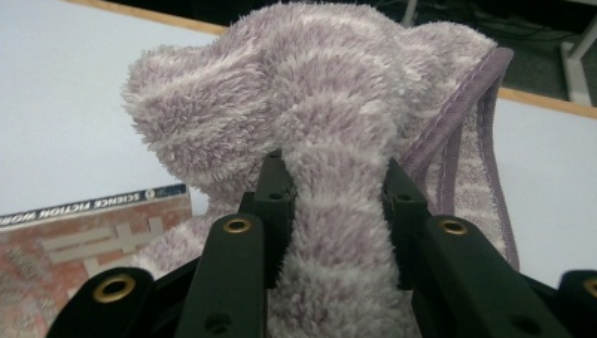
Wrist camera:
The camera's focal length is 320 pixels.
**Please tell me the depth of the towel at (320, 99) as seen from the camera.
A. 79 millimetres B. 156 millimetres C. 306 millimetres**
A.

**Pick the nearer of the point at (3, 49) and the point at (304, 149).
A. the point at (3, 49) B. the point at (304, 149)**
B.

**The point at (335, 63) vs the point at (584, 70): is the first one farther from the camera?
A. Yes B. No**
B.

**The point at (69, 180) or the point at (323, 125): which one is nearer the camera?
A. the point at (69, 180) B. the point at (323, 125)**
B.

